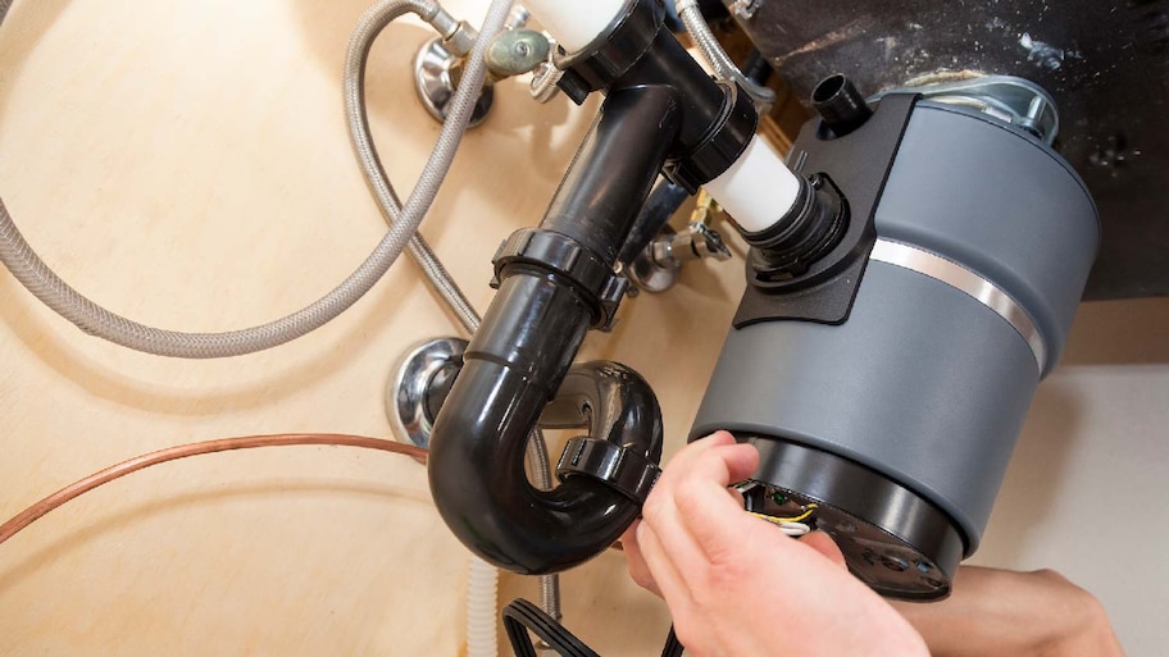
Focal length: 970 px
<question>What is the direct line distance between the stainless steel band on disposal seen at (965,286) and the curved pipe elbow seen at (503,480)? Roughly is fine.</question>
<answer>28 cm</answer>
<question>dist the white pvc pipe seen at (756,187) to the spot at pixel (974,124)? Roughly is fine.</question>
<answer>14 cm</answer>
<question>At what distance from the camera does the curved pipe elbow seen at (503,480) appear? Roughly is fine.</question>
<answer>49 cm</answer>
